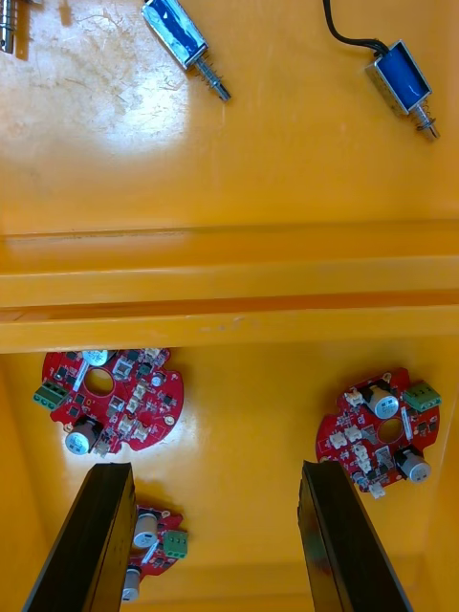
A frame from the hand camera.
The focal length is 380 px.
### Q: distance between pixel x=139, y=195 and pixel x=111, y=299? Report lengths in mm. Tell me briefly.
Pixel x=139, y=195 and pixel x=111, y=299 sit about 74mm from each other.

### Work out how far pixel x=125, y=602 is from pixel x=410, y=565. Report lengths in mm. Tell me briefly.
From pixel x=125, y=602 to pixel x=410, y=565 it is 239mm.

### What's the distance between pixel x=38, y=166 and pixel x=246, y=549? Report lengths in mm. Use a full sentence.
In the real scene, pixel x=38, y=166 and pixel x=246, y=549 are separated by 312mm, point to point.

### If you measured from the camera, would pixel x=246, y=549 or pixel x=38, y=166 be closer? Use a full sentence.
In this photo, of pixel x=246, y=549 and pixel x=38, y=166, the one closer to the camera is pixel x=38, y=166.

